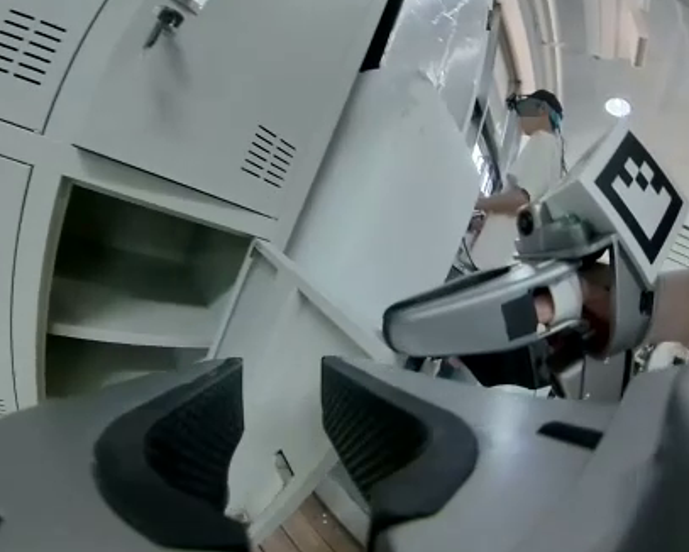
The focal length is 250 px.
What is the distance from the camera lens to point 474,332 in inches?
5.13

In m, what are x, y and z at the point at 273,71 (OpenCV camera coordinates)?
(-0.073, -0.237, 0.231)

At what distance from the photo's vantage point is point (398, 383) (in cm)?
8.6

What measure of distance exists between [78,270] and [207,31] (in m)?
0.464

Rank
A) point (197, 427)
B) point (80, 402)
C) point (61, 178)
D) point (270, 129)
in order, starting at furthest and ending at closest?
point (270, 129) > point (61, 178) > point (197, 427) > point (80, 402)

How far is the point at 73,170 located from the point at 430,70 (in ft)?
2.329

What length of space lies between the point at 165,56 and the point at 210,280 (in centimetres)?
43.8

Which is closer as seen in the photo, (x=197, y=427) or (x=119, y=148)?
(x=197, y=427)

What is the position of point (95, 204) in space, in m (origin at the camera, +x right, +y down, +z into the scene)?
(-0.542, -0.143, 0.379)

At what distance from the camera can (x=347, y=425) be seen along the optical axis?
0.337ft

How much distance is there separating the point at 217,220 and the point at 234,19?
233mm

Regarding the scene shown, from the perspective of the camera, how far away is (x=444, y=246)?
679 mm

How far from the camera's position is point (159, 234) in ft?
1.712

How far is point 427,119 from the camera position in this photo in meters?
0.409

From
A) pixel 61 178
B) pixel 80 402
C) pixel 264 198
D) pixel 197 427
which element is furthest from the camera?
pixel 264 198

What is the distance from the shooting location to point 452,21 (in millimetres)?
497

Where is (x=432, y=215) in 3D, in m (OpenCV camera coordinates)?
(0.197, -0.128, 0.558)

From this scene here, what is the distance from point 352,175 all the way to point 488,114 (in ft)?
12.209

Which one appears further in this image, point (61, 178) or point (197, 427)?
point (61, 178)

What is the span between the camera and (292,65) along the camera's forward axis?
0.799 feet

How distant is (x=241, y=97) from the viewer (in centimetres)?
21.8

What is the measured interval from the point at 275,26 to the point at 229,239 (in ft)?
1.273

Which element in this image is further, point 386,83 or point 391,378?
point 386,83
